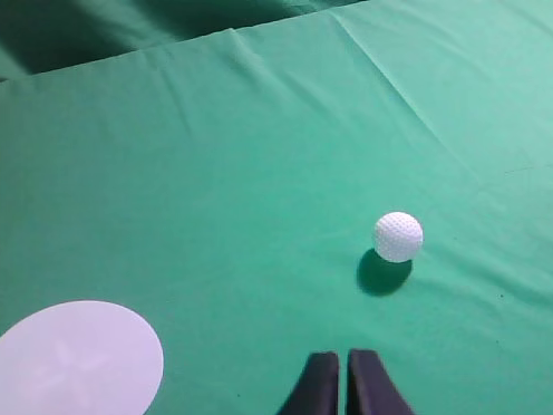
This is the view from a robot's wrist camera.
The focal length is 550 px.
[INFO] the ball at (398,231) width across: 0.04 metres
